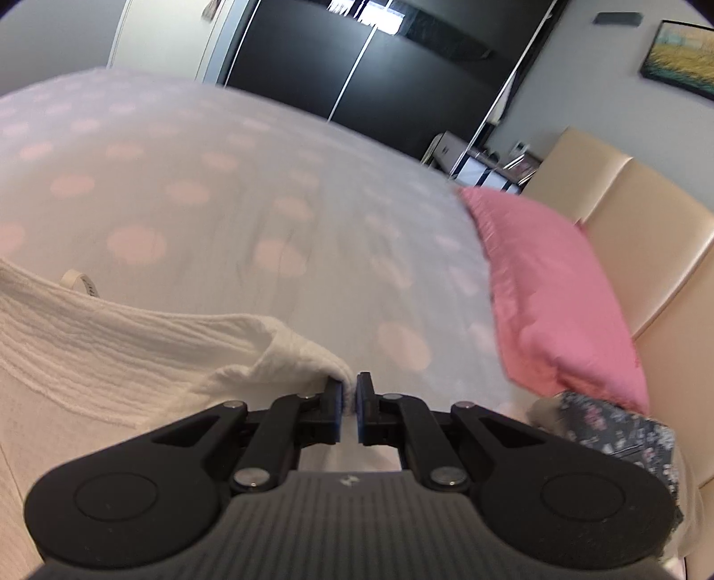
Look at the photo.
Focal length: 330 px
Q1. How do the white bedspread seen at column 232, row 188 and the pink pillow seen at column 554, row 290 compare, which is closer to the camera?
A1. The white bedspread

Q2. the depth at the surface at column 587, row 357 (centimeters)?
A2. 45.0 cm

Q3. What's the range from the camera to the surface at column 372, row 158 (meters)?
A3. 0.942 m

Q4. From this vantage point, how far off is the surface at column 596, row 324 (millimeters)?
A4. 505 mm

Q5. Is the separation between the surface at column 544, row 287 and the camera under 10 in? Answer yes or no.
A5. No

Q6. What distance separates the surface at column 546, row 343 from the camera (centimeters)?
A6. 47.6 cm

